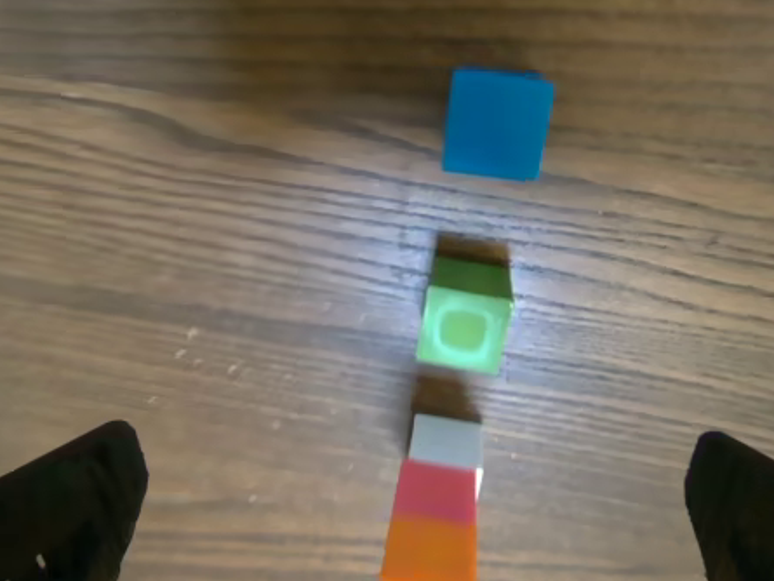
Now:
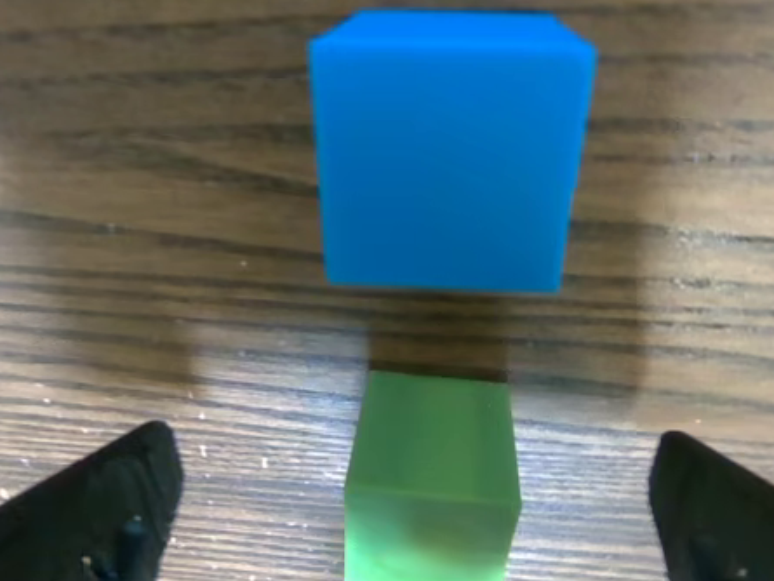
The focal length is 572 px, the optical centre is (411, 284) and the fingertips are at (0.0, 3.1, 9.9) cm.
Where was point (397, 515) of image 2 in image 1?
[453, 301]
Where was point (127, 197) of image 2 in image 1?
[329, 144]
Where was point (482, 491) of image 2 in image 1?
[496, 292]
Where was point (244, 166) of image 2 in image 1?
[390, 134]
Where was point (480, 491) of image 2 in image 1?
[495, 294]
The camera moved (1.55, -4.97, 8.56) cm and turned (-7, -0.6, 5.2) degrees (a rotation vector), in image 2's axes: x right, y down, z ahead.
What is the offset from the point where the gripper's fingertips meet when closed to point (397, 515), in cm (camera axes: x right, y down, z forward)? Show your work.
Match in image 1: (453, 301)
Lens distortion: small
With the camera's turn undone = (453, 301) rotated by (7, 0.6, -5.2) degrees = (457, 227)
Shift in y = 227 − 515 = -288 px
Pixels from centre = 227 − 284 = -57 px
Depth = (focal length × move down − pixels from centre × move ahead) / shift = (572 × (-4.97) − (-57) × 8.56) / (-288) = (-2842.84 − (-487.92)) / (-288) = -2354.92 / (-288) = 8.2 cm
Right of the camera = (x − centre x) × depth / focal length = (397 − 411) × 8.2 / 572 = -0.2 cm
Down from the camera = (y − centre y) × depth / focal length = (515 − 284) × 8.2 / 572 = 3.3 cm
From the fingertips = (right, down, depth) − fingertips = (-0.2, 3.3, 8.2) − (0.0, 3.1, 9.9) = (-0.2, 0.2, -1.7) cm
Between the fingers? yes
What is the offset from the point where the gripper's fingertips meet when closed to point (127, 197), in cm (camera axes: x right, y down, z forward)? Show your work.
Match in image 1: (329, 144)
Lens distortion: small
With the camera's turn undone = (329, 144) rotated by (7, 0.6, -5.2) degrees = (316, 76)
Shift in x = 316 − 127 = 189 px
Pixels from centre = 316 − 411 = -95 px
Depth = (focal length × move right − pixels from centre × move ahead) / shift = (572 × 1.55 − (-95) × 8.56) / 189 = (886.6 − (-813.2)) / 189 = 1699.8 / 189 = 9.0 cm
Right of the camera = (x − centre x) × depth / focal length = (127 − 411) × 9.0 / 572 = -4.5 cm
Down from the camera = (y − centre y) × depth / focal length = (197 − 284) × 9.0 / 572 = -1.4 cm
From the fingertips = (right, down, depth) − fingertips = (-4.5, -1.4, 9.0) − (0.0, 3.1, 9.9) = (-4.5, -4.5, -0.9) cm
Between the fingers? no
